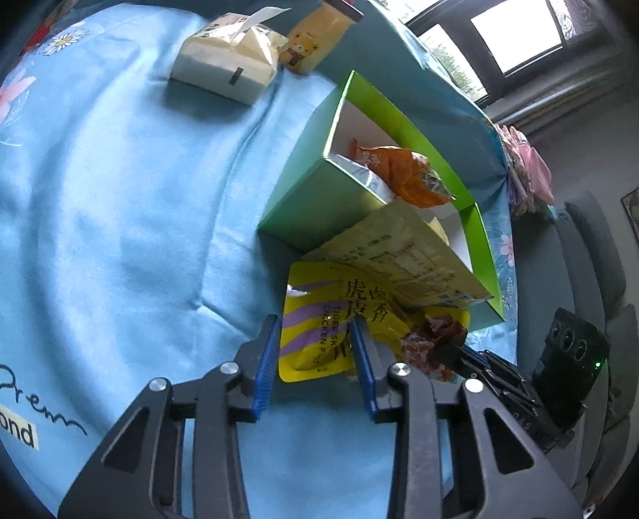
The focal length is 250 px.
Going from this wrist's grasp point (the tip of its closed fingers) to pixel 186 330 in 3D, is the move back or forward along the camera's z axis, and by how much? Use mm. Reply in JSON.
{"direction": "back", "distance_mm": 26}

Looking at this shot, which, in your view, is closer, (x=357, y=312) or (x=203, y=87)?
(x=357, y=312)

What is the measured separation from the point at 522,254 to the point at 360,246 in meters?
0.951

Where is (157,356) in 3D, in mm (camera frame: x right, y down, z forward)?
(-76, 45, 89)

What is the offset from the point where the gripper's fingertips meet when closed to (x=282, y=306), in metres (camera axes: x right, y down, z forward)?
(-0.023, -0.008, 0.015)

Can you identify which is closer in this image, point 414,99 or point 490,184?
point 414,99

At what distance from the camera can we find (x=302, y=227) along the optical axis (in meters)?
0.145

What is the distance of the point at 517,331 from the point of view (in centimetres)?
63.5

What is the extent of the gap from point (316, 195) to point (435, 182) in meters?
0.168

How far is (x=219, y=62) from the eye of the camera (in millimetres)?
139

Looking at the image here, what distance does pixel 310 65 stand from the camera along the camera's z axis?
278mm

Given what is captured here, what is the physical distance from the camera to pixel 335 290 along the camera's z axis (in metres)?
0.141

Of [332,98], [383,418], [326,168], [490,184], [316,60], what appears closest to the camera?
[383,418]

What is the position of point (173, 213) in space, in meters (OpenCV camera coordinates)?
(-0.083, -0.027, 0.118)

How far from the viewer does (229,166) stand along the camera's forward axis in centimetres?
15.4

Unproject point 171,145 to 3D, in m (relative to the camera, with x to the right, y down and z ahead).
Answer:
(-0.100, -0.077, 0.128)

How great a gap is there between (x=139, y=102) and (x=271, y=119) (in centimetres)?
12.2

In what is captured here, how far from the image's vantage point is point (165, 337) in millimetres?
96

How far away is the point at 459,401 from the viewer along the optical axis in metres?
0.062

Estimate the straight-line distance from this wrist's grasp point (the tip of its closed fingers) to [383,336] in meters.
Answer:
0.043

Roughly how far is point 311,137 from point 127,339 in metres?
0.165

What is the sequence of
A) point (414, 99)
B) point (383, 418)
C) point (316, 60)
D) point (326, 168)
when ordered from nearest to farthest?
point (383, 418) → point (326, 168) → point (316, 60) → point (414, 99)

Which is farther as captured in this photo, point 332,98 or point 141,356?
point 332,98

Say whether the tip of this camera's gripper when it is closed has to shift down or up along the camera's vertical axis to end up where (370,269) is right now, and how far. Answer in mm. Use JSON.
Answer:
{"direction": "up", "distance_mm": 30}

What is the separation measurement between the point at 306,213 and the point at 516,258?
0.956 meters

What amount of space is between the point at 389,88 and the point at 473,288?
17.26 inches

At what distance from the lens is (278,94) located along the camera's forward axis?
0.707 feet
